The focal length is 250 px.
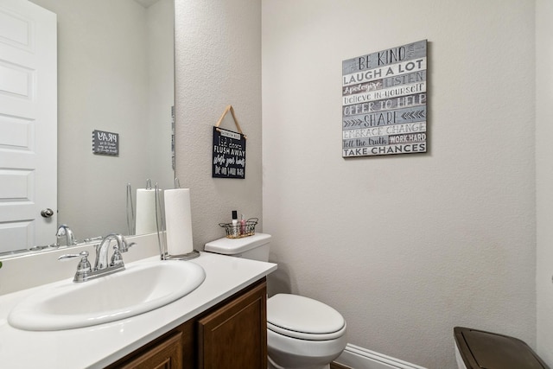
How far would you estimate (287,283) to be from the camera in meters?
1.80

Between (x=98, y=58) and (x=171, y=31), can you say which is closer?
(x=98, y=58)

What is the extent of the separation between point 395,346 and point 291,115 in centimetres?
156

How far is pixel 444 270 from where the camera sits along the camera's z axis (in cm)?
129

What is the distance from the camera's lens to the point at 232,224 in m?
1.55

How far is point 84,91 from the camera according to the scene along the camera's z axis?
0.97 m

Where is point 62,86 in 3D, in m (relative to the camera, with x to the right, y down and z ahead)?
(-0.78, -0.36, 0.91)

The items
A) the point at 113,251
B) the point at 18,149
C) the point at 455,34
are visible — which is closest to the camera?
the point at 18,149

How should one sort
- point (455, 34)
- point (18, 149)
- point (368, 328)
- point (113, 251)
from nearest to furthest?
1. point (18, 149)
2. point (113, 251)
3. point (455, 34)
4. point (368, 328)

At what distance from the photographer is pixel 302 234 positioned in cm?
173

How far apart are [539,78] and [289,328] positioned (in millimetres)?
1573

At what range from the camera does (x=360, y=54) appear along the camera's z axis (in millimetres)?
1506

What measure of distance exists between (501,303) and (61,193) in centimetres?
194

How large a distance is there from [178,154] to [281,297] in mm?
1019

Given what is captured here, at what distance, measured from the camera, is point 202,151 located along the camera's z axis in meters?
1.43

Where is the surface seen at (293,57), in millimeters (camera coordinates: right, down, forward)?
(119, -896, 1755)

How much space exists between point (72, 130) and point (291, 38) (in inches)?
57.8

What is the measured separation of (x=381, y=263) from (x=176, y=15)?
5.81ft

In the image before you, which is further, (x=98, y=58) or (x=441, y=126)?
(x=441, y=126)

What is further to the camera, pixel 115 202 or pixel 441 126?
pixel 441 126

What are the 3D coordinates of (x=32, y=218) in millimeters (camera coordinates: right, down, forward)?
(-819, 113, 835)

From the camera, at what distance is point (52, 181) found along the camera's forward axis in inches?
34.6

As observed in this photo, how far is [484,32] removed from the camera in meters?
1.21
